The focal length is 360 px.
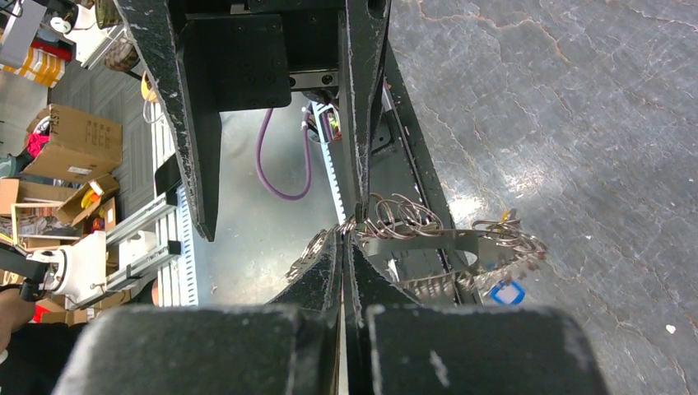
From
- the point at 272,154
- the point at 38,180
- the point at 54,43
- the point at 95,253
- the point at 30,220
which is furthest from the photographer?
the point at 54,43

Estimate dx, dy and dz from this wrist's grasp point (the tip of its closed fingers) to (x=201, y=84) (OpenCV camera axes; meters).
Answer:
(-0.061, -0.067, 0.002)

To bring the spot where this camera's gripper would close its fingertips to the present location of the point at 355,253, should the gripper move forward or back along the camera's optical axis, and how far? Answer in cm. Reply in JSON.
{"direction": "back", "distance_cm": 3.2}

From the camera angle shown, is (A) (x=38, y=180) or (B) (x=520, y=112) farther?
(A) (x=38, y=180)

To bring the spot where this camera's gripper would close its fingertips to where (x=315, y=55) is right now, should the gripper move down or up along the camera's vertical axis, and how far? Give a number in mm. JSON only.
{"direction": "up", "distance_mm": 91}

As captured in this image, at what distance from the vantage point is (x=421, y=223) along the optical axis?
1.480ft

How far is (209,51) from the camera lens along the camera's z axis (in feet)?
0.522

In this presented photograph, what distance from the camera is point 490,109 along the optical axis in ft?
1.425

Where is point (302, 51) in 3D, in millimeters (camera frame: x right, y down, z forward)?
(-23, -74, 178)

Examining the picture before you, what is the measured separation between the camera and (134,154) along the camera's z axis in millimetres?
2514

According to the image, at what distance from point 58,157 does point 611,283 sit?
10.111 feet

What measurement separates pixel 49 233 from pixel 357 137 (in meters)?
3.168

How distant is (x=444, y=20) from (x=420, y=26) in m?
0.037

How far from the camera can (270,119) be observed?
2.123 feet

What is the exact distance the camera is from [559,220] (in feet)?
1.225

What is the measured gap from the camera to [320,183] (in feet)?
1.819

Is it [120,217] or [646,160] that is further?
[120,217]

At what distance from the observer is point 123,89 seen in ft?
9.278

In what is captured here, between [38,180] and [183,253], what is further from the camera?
[38,180]

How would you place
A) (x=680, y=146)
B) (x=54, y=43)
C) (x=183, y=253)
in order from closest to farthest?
(x=680, y=146) < (x=183, y=253) < (x=54, y=43)

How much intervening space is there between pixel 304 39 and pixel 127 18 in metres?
0.077

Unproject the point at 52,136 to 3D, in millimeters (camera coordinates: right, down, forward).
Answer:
(-1950, -411, 2315)

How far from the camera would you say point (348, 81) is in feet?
0.445

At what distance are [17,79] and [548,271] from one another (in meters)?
5.248

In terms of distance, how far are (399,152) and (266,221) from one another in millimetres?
260

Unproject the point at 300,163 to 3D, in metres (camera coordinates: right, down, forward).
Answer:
(-0.079, -0.058, 0.585)

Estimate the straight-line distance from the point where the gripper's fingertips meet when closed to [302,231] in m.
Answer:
0.414
